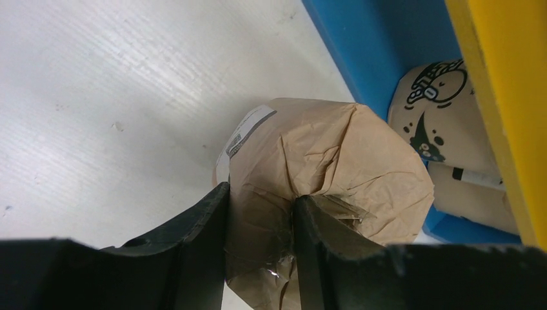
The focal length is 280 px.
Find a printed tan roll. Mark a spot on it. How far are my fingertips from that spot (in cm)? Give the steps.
Where the fingertips would meet: pixel (262, 190), depth ≈ 14.9 cm
Printed tan roll: pixel (435, 119), depth ≈ 25.5 cm
Ahead = object depth - fingertip depth = 25.5 - 14.9 = 10.6 cm
Right of the fingertips ≈ 15.6 cm
Down from the fingertips ≈ -5.3 cm
Straight-line distance = √(ahead² + right² + down²) = √(10.6² + 15.6² + (-5.3)²) = 19.6 cm
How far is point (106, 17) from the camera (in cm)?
20.8
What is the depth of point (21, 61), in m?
0.195
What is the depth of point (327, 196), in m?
0.127
